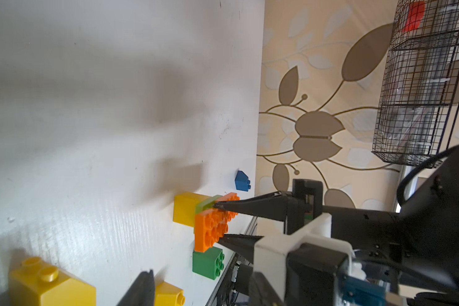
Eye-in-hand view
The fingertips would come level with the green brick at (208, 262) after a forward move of 15.5cm.
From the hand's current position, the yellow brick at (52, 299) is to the left.
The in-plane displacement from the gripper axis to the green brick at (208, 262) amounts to 0.9cm to the right and 17.4cm down.
